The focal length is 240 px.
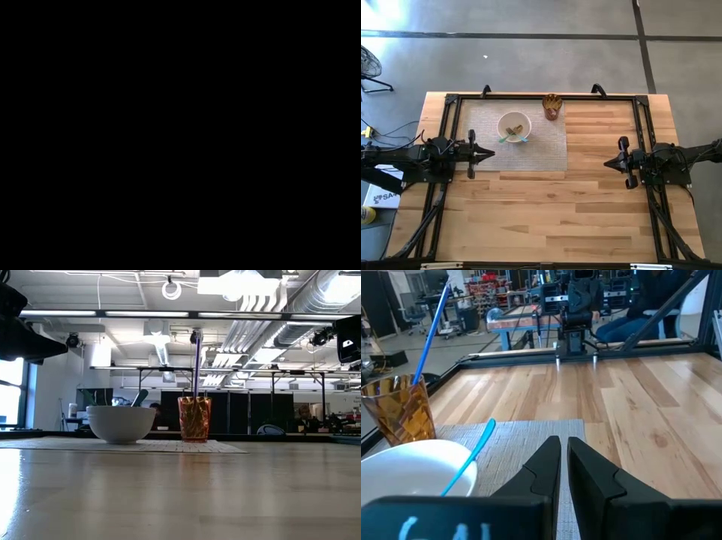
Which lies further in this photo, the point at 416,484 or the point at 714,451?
the point at 714,451

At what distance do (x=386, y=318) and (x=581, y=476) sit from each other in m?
5.64

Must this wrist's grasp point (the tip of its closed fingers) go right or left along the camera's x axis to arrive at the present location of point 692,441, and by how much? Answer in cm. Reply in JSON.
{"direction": "right", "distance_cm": 21.0}

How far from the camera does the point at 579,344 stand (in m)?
0.72

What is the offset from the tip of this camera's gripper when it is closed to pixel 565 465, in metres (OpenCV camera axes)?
(0.022, 0.063, 0.224)

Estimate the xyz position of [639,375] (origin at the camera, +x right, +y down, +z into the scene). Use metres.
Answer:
(0.241, -0.071, 0.594)

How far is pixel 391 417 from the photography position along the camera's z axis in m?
0.35

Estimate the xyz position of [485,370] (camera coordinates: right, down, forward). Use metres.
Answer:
(-0.173, -0.106, 0.756)

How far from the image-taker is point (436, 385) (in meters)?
0.65

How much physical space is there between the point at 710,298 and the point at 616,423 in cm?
49.4

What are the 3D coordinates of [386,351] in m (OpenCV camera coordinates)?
(-2.825, -0.978, 4.437)

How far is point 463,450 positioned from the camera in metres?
0.26

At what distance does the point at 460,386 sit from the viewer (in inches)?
25.90

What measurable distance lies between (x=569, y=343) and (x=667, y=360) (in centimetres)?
28.1

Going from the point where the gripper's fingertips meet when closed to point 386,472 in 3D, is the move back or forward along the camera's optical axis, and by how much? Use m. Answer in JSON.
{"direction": "forward", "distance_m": 0.158}

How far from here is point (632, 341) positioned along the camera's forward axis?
28.46 inches

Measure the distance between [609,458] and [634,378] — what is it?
0.31 metres

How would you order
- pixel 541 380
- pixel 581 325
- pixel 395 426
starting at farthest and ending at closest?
pixel 581 325 → pixel 541 380 → pixel 395 426

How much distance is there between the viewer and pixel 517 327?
1.91 meters

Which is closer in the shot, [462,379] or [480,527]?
[480,527]

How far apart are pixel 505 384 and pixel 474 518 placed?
61.6cm

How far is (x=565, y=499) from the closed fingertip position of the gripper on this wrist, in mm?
198

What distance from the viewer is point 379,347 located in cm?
440.0

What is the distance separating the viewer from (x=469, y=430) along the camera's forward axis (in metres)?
0.45

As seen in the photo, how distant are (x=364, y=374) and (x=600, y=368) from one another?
4193 mm

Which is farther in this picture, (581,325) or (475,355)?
(475,355)

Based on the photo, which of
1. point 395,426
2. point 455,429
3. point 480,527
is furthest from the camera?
point 455,429
